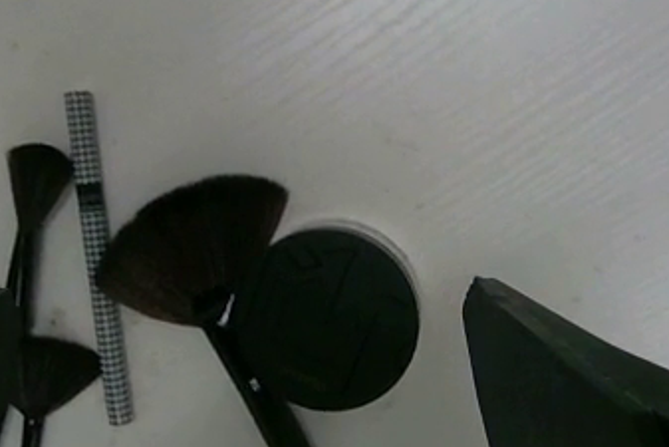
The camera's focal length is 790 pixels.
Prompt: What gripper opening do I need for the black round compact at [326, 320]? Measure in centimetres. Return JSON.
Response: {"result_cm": 6.0}

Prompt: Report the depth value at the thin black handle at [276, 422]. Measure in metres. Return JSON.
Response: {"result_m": 0.288}

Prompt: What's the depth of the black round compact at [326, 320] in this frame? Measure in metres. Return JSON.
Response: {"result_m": 0.261}

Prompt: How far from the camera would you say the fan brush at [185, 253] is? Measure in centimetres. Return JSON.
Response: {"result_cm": 28.6}

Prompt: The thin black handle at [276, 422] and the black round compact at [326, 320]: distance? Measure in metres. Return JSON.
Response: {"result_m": 0.052}

